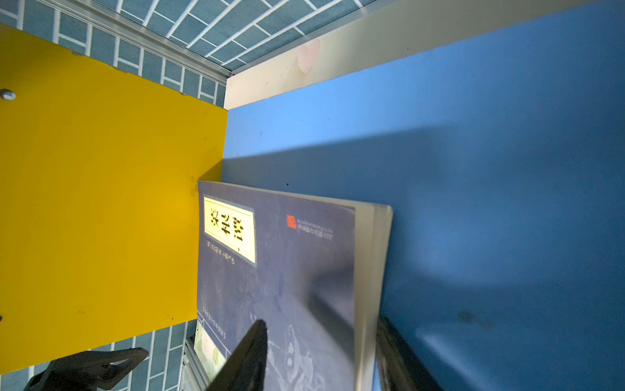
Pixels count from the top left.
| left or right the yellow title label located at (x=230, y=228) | Left |
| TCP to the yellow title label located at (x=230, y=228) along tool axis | 7.8 centimetres |
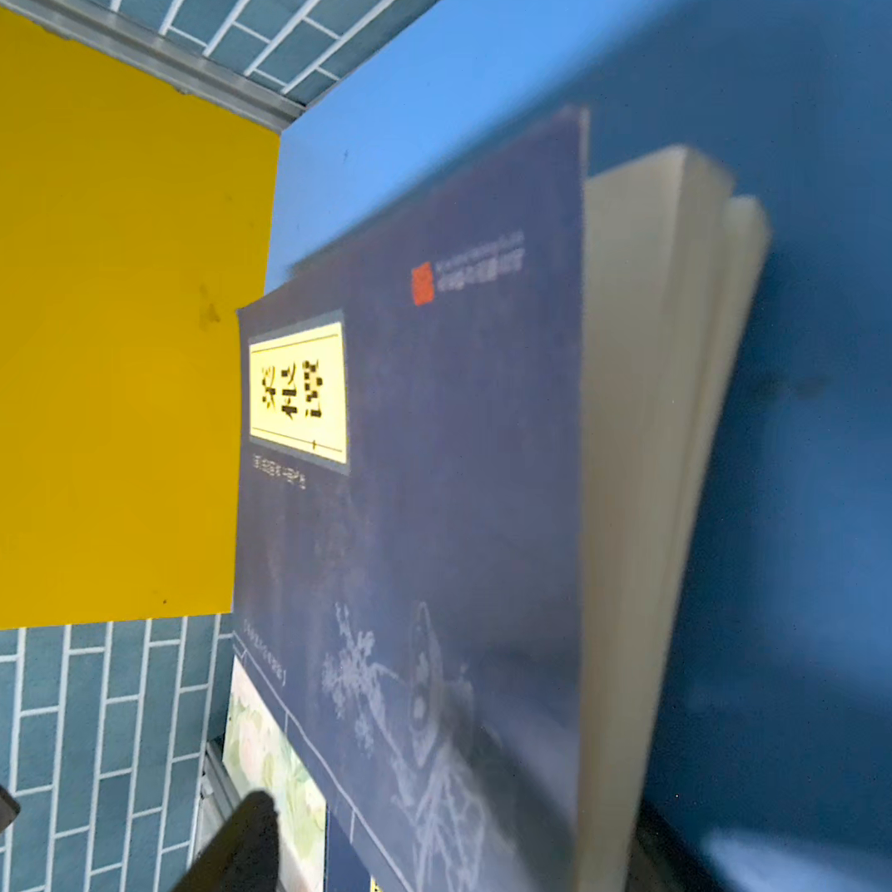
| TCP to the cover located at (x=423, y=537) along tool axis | 2.3 centimetres |
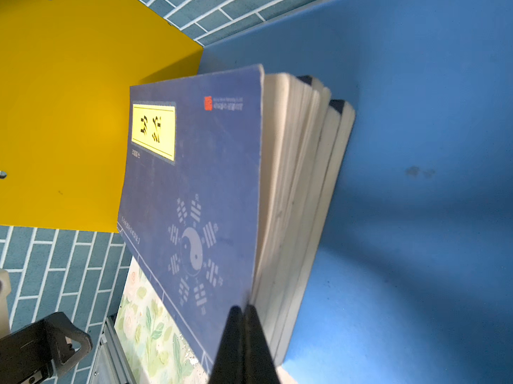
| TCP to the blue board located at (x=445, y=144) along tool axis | 2.9 centimetres |
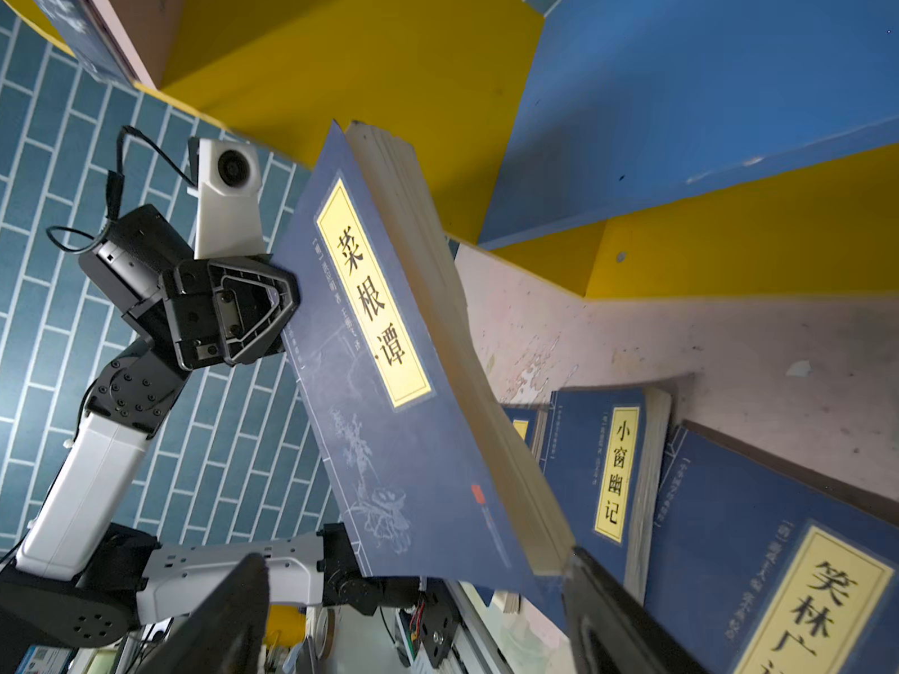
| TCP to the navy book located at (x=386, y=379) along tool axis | 8.2 centimetres |
